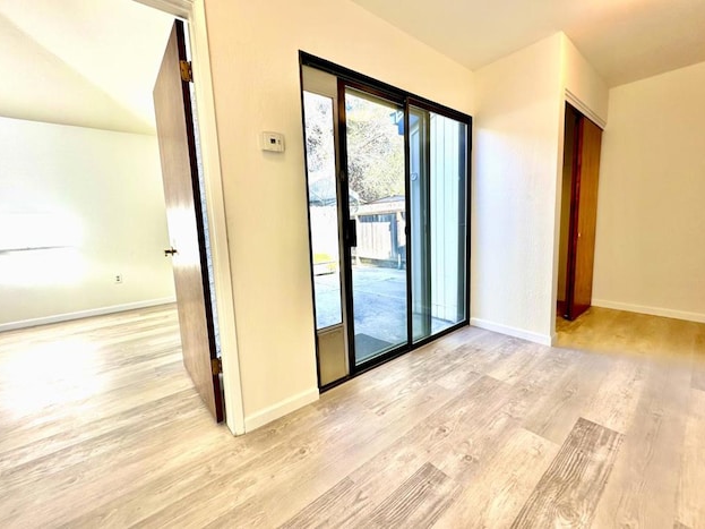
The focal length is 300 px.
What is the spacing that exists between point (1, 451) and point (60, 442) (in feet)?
0.83

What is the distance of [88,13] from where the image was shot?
222cm

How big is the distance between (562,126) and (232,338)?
9.19 ft

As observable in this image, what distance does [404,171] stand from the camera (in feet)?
7.81

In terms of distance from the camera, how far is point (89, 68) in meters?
2.95

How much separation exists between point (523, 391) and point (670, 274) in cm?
262

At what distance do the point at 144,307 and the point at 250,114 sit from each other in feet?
13.1

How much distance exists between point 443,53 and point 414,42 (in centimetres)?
37

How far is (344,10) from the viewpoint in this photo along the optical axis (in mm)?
1816

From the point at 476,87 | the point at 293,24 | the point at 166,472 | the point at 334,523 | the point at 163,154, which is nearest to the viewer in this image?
the point at 334,523

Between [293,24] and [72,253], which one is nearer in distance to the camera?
[293,24]

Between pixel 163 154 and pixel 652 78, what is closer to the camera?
pixel 163 154

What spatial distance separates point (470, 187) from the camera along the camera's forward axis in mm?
2897

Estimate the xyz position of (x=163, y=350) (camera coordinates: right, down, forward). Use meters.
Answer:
(-1.76, 0.80, 2.80)

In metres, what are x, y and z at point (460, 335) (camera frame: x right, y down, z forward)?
(1.01, 0.67, 2.80)

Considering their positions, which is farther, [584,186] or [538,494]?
[584,186]

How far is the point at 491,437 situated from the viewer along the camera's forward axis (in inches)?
58.7

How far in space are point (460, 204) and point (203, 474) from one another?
280 centimetres

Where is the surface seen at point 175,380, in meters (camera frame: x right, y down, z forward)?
(-1.32, 0.86, 2.25)

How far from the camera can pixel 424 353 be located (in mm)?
2458

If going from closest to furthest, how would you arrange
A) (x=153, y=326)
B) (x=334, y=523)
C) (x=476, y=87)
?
1. (x=334, y=523)
2. (x=476, y=87)
3. (x=153, y=326)

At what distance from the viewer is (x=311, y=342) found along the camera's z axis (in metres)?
1.86

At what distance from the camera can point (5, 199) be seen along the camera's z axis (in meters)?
3.46
